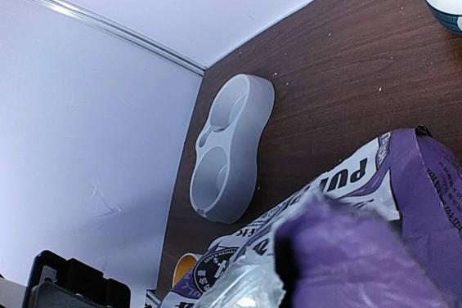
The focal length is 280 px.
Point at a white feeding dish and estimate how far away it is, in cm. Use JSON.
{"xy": [246, 104], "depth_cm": 47.9}
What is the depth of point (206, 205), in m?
0.503
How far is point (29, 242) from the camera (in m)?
0.505
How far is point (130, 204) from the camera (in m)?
0.706
